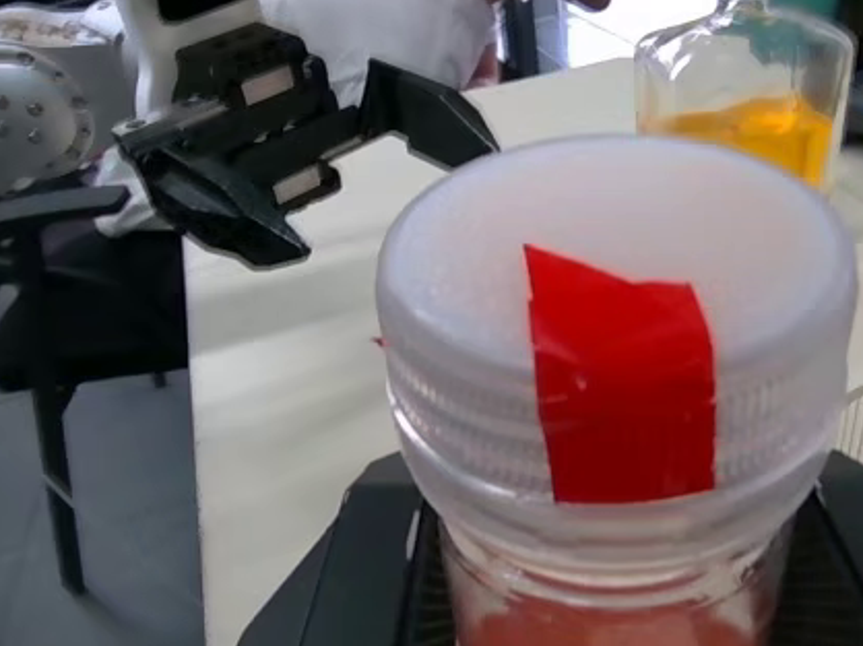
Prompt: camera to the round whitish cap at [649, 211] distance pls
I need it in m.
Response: around 0.070 m

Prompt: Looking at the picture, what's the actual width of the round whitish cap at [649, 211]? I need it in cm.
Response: around 3.5 cm

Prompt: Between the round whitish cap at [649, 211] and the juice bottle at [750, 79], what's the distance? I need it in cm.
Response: around 34.5 cm

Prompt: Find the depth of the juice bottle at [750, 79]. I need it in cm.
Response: around 37.4 cm

